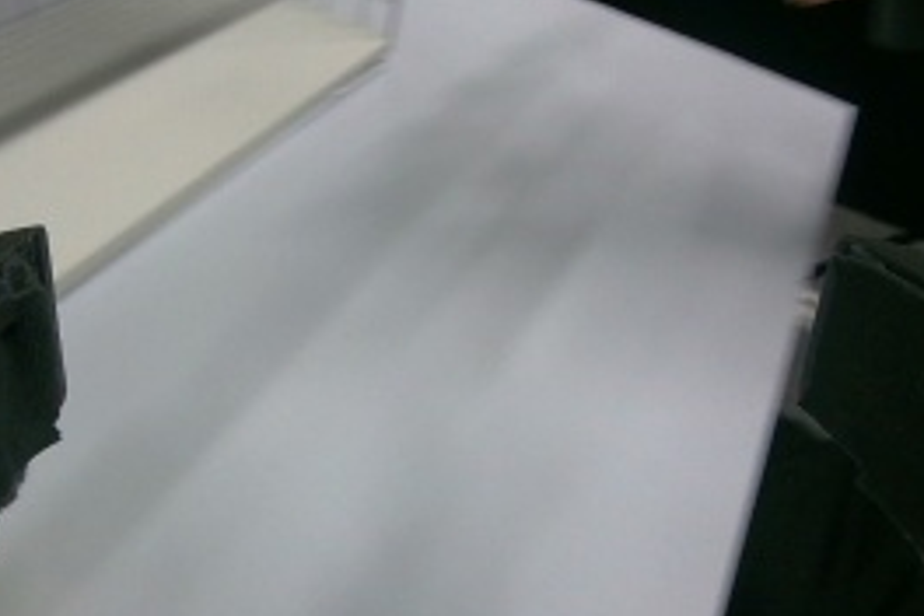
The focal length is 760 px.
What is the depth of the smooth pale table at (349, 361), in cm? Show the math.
Physical size ≈ 25.4 cm
Edges: (113, 270), (742, 514)
Size in pixels = sqrt((742 - 113)^2 + (514 - 270)^2) = 675 px
Distance from the camera = focal length * physical size / size in pixels = 760 * 25.4 / 675 = 28.6 cm
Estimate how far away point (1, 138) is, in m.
0.337
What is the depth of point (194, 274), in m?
0.312
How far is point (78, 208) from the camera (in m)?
0.313
